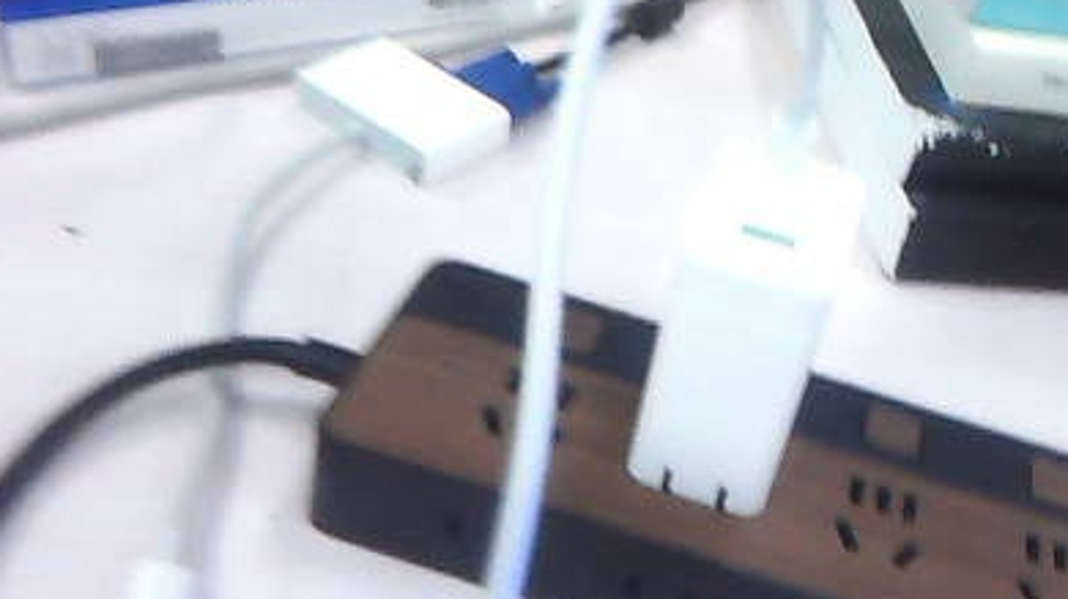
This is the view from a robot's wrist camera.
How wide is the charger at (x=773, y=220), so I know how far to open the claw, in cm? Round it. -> 3 cm.
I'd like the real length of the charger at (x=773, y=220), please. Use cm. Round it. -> 8 cm.
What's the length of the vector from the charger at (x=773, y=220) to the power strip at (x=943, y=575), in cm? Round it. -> 9 cm.
